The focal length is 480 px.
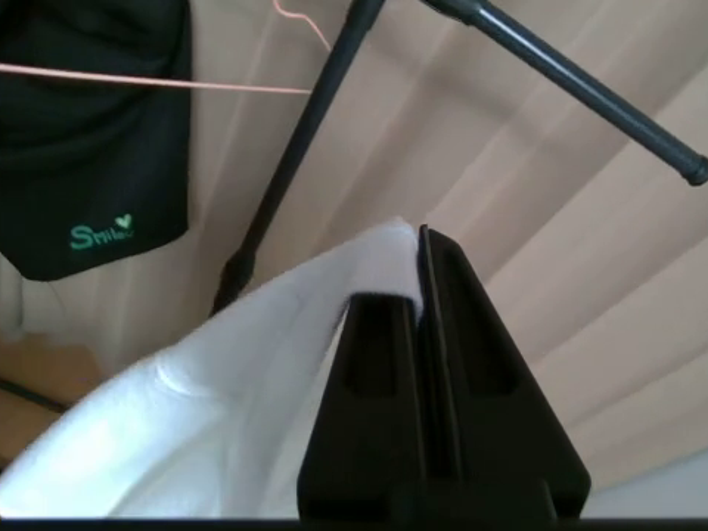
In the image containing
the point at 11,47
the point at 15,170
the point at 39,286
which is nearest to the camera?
the point at 11,47

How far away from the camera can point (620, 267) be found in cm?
71.5

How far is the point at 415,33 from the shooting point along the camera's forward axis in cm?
59.9

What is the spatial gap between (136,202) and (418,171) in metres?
0.42

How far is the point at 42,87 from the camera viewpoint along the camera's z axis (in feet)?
1.76

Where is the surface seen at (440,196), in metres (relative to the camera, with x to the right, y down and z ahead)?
(0.133, -0.105, 0.731)

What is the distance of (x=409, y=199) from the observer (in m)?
0.76

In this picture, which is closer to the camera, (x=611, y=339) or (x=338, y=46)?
(x=338, y=46)

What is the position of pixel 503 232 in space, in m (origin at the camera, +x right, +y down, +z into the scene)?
(0.233, -0.051, 0.738)

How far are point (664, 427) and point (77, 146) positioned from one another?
1110 millimetres

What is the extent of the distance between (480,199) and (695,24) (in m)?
0.33

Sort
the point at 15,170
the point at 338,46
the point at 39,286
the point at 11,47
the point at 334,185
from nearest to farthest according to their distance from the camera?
the point at 338,46
the point at 11,47
the point at 15,170
the point at 334,185
the point at 39,286

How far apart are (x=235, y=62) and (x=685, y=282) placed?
2.423 feet

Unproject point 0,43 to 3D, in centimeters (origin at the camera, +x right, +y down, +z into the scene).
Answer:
(-34.7, -21.9, 48.9)

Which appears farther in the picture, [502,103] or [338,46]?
[502,103]

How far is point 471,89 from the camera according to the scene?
62.1cm

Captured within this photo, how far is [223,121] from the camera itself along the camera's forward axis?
0.77 m

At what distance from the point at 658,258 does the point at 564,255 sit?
0.428 feet

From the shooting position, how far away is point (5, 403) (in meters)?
1.13

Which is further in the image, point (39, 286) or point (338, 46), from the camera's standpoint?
point (39, 286)

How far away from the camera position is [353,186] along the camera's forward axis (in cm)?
78.9

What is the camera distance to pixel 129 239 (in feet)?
2.51

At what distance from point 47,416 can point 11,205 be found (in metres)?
0.73
